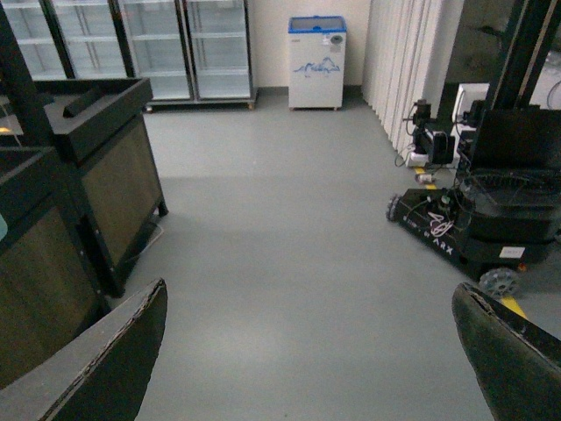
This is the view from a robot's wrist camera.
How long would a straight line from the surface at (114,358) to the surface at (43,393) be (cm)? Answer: It's about 1.4 cm.
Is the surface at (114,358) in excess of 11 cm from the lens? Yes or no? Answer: No.
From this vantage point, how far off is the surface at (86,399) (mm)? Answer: 66 mm from the camera.
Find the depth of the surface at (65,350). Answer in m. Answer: Roughly 0.071 m.
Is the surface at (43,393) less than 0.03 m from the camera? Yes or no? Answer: No.
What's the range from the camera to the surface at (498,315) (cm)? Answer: I'd say 8.3 cm.
